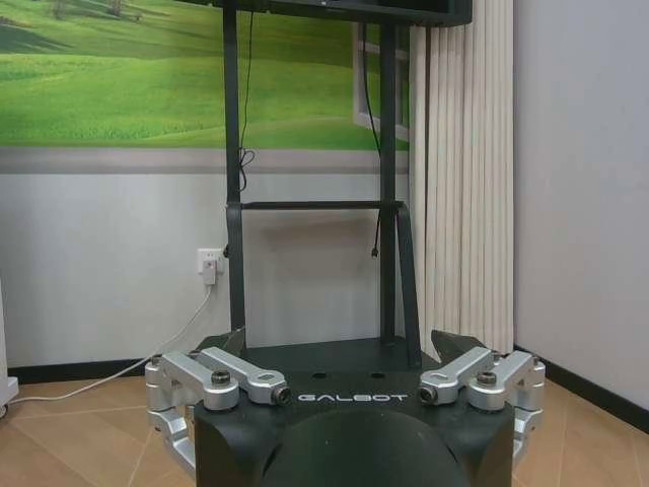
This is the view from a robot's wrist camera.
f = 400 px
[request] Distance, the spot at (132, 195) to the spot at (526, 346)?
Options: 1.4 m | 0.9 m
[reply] 1.4 m
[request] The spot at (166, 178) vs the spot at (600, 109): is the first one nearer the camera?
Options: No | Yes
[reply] No
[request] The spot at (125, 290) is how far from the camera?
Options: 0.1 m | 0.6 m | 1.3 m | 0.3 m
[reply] 1.3 m
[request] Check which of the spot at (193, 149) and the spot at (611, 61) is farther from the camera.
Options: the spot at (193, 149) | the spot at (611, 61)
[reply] the spot at (193, 149)
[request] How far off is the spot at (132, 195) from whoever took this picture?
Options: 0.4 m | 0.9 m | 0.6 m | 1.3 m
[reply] 1.3 m
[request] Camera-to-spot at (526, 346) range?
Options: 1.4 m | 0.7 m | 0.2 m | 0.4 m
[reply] 1.4 m
